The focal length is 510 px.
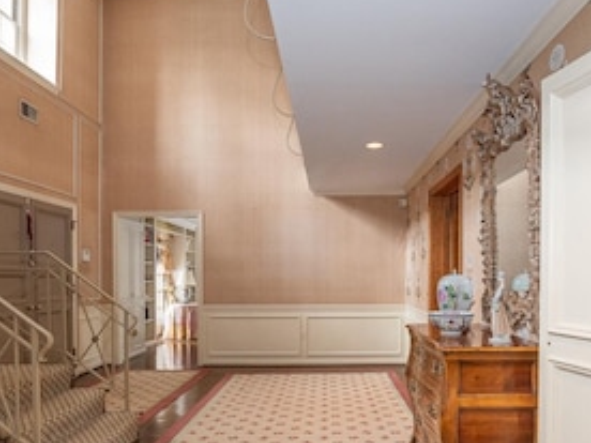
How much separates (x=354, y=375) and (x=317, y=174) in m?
2.53

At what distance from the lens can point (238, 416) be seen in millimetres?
4436

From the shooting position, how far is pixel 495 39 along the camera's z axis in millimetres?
2850

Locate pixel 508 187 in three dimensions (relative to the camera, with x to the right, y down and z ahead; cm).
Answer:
(137, -19, 324)

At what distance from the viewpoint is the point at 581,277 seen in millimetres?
1967

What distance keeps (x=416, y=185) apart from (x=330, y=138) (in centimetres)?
226

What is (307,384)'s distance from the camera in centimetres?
579

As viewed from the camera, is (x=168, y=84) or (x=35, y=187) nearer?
(x=35, y=187)

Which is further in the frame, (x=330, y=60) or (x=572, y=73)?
(x=330, y=60)

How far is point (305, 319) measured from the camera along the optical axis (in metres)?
7.19

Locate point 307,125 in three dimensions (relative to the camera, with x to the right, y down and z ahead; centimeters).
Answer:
(13, -75, 441)

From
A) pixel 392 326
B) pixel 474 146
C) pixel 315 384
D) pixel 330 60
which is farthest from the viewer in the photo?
pixel 392 326

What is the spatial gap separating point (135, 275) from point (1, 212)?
2.84 metres

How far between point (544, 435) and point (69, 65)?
667cm

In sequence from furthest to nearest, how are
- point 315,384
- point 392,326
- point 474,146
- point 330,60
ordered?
1. point 392,326
2. point 315,384
3. point 474,146
4. point 330,60

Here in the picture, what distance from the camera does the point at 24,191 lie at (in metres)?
5.67

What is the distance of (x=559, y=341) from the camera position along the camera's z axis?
2062mm

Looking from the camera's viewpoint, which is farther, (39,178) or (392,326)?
(392,326)

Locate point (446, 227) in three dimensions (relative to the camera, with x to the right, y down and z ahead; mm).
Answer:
(1670, 111, 5527)

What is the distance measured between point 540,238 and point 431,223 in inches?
130

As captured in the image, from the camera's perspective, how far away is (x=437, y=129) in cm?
453

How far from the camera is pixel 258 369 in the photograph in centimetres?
688

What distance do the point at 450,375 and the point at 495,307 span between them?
102 cm
